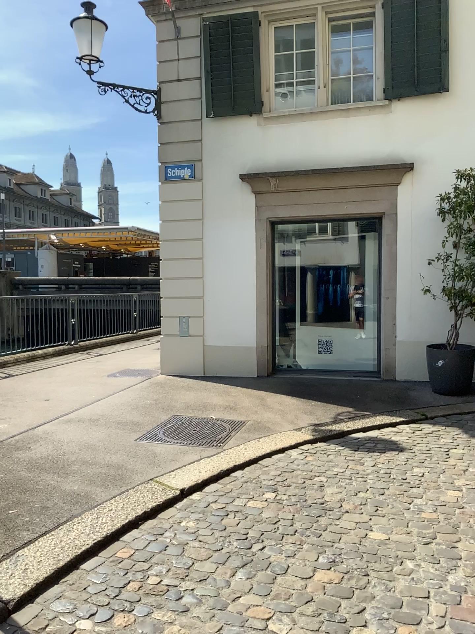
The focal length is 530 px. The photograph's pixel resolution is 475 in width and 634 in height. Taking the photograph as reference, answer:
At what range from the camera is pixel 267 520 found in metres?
3.20

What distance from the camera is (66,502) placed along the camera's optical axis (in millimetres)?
3361

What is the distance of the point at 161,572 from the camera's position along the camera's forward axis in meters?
2.68

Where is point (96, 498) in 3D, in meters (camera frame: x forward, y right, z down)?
(3.44, -0.92, 1.19)

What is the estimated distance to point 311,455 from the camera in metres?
4.31

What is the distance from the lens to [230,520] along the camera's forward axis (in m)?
3.22

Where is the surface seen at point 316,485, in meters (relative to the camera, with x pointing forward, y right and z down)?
(3.69, 0.55, 1.19)

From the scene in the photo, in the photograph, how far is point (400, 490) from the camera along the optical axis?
11.5 ft

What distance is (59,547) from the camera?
291 centimetres

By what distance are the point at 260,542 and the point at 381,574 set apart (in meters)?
0.68

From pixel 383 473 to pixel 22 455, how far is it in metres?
2.73

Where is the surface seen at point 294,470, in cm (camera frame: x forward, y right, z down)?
(401, 42, 118)

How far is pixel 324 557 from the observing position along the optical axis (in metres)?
2.74

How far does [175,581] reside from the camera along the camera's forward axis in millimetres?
2590
